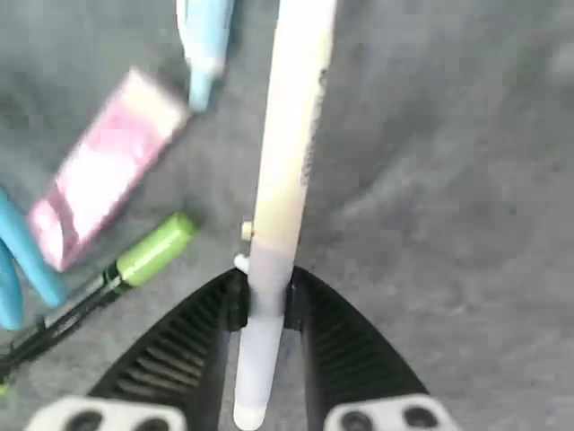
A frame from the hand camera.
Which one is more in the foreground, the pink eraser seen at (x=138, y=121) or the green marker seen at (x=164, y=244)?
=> The pink eraser
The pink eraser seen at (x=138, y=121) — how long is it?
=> About 0.06 m
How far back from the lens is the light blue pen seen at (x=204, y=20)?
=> About 0.10 m
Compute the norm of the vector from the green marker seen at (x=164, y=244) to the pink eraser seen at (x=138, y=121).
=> About 0.04 m
